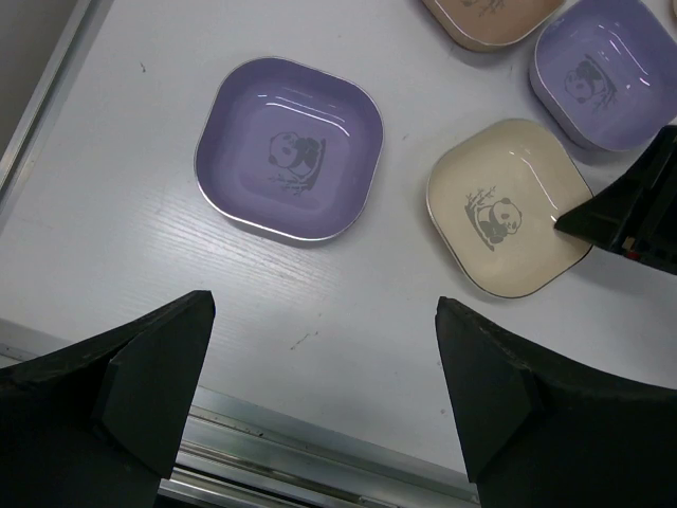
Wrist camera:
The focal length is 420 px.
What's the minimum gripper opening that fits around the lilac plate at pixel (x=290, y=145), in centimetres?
~14.3 centimetres
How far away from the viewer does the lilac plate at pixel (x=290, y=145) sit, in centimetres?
~36.8 centimetres
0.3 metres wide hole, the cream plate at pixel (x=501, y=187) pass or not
yes
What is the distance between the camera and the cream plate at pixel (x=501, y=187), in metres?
~0.393 metres
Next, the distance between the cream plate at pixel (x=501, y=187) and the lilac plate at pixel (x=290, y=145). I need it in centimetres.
~20.2 centimetres
